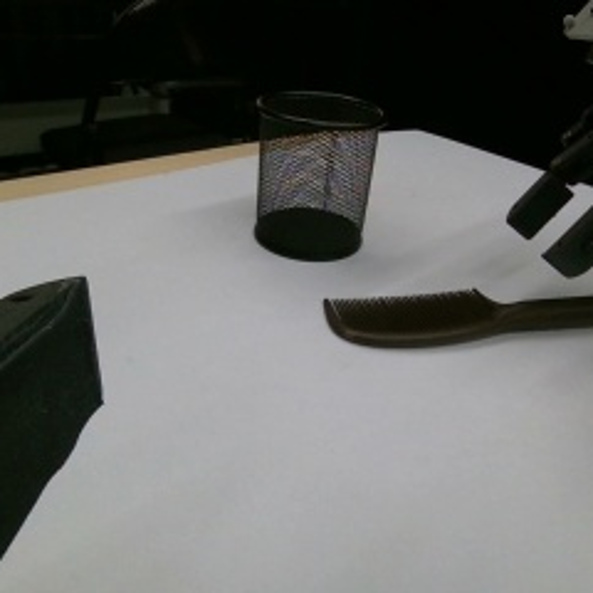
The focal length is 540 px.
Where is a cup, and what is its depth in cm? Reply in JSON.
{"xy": [317, 174], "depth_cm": 35.0}
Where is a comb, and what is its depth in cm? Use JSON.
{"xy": [418, 319], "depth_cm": 32.3}
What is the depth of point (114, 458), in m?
0.220
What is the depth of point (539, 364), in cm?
31.0
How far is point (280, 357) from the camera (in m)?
0.290
